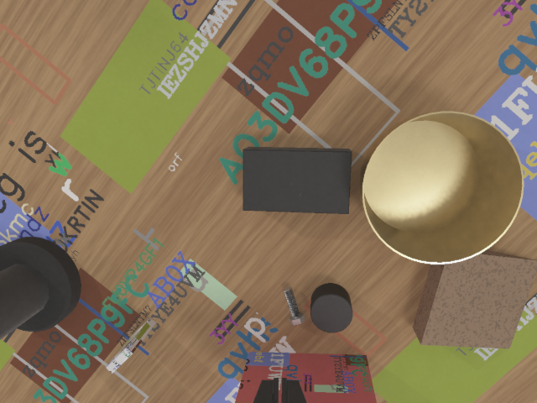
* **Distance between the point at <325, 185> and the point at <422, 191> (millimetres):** 85
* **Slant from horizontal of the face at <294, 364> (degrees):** 90
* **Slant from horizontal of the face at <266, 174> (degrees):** 0
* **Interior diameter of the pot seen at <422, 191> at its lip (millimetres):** 104
